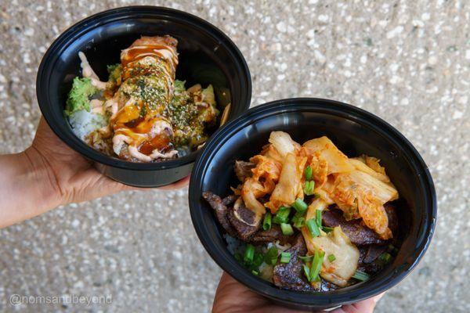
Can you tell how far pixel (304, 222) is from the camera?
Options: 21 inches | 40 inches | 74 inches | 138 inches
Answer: 21 inches
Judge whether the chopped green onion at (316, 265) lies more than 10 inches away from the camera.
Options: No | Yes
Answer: Yes
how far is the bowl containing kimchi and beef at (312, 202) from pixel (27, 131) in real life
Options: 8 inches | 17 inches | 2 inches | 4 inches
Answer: 17 inches
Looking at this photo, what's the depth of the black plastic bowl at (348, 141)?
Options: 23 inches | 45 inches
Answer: 23 inches
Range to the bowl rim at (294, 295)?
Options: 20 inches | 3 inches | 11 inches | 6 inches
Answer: 20 inches
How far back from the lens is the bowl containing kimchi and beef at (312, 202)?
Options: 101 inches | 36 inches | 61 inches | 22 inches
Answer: 22 inches
